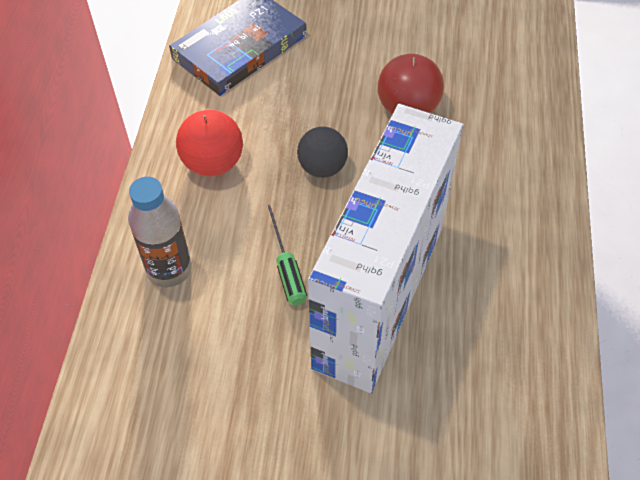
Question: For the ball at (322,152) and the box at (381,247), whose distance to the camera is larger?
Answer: The ball

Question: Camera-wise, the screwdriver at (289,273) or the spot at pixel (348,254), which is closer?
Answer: The spot at pixel (348,254)

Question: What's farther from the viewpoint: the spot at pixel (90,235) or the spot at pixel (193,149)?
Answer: The spot at pixel (90,235)

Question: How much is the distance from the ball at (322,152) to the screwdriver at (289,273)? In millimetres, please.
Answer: 141 mm

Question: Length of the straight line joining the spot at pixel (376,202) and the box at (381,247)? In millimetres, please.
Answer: 46 mm

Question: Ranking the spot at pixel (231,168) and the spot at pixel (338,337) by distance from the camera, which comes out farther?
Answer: The spot at pixel (231,168)

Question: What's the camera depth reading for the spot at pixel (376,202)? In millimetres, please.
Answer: 701 mm

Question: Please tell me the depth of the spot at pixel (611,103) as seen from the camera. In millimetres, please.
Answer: 2128 mm

